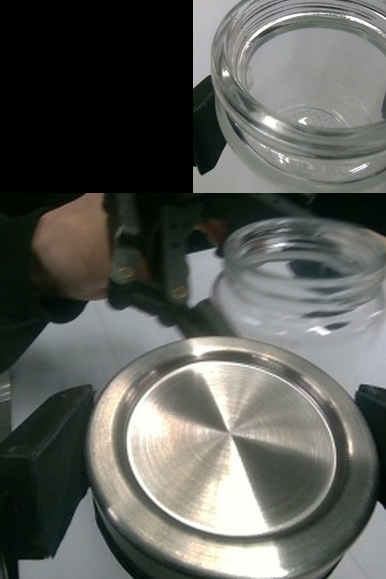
Q1. camera to the spot at pixel [197, 134] distance pls
Use meters. Answer in JSON.
A1. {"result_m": 0.075}

Q2. In three-dimensional space, how far apart are the spot at pixel [229, 184] and the spot at pixel [197, 134] (meters)? Answer in JSON.
A2. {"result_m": 0.146}

Q3. How much extra distance from the camera does the spot at pixel [204, 2] have compared with the spot at pixel [229, 184] (meters)? Answer in JSON.
A3. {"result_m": 0.173}

Q4. Is it the spot at pixel [215, 143] or the spot at pixel [261, 188] that's farther from the camera? Answer in JSON.
A4. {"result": "spot at pixel [261, 188]"}

Q5. depth check: the spot at pixel [219, 3] vs the spot at pixel [196, 109], which is farther
Answer in JSON.
A5. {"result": "spot at pixel [219, 3]"}

Q6. what is distance between the spot at pixel [215, 143] and the spot at pixel [261, 188]
Use meters. Answer in JSON.
A6. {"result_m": 0.132}

